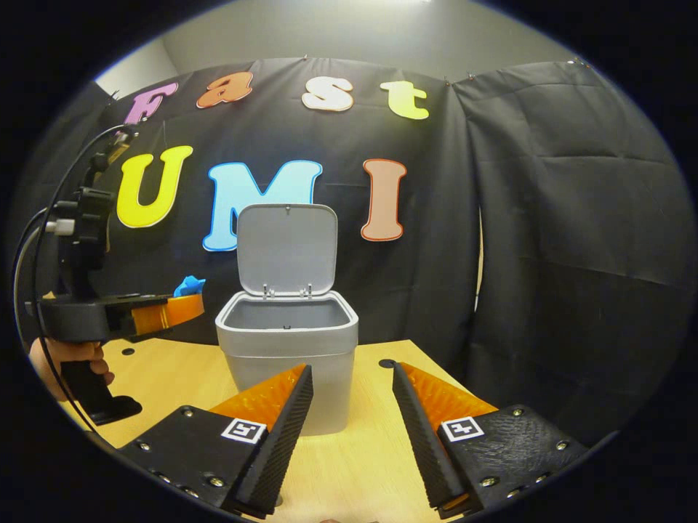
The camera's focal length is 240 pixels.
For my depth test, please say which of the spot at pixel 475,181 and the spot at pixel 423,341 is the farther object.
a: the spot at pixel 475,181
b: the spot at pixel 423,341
b
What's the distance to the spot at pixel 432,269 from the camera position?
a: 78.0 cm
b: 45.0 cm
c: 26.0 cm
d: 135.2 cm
a
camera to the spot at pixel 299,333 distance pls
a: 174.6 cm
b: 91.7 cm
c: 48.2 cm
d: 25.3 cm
d
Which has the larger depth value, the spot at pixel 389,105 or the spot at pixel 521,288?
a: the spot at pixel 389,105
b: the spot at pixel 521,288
a
